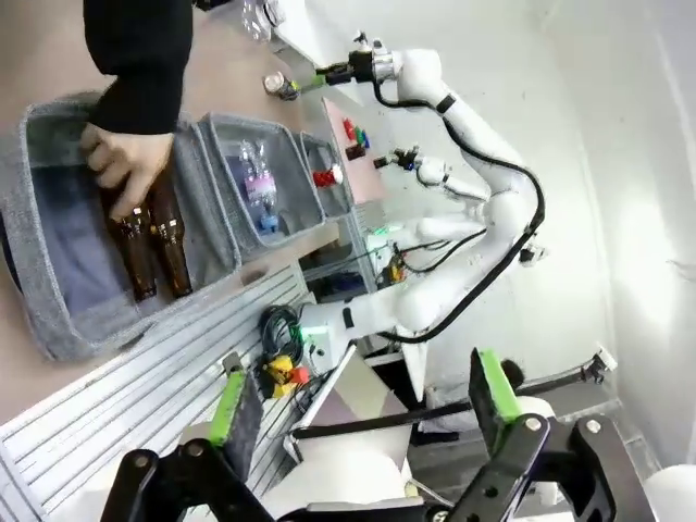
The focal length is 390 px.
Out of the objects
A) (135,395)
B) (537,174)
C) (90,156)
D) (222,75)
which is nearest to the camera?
(90,156)

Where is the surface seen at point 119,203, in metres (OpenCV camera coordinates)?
(-0.252, -0.069, 0.377)

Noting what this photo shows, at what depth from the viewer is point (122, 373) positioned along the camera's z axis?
1.667 feet

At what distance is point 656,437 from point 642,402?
0.374 m

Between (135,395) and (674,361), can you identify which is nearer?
(135,395)

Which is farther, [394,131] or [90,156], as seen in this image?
[394,131]

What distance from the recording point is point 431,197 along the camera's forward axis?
370.1 cm

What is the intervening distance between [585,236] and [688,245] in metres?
1.540

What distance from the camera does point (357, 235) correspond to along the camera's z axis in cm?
222.5

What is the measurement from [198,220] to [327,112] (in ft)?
5.945

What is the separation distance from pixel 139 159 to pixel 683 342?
9.549 ft

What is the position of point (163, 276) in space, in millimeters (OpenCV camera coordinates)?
(-242, 13, 476)

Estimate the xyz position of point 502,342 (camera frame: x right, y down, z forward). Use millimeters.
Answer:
(1540, 752, 3704)

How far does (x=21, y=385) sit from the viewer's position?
24.3 cm

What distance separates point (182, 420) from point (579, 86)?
3.503 m

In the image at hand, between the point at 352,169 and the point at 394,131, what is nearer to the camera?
the point at 352,169

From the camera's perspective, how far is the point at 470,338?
12.435ft

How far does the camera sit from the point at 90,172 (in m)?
0.377

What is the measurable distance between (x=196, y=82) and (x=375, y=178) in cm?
229.5

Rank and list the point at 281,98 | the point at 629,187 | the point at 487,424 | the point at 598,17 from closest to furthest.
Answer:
the point at 487,424
the point at 281,98
the point at 598,17
the point at 629,187

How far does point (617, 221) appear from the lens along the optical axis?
105.71 inches

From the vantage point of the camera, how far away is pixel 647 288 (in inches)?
92.85

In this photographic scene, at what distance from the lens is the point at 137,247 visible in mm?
415
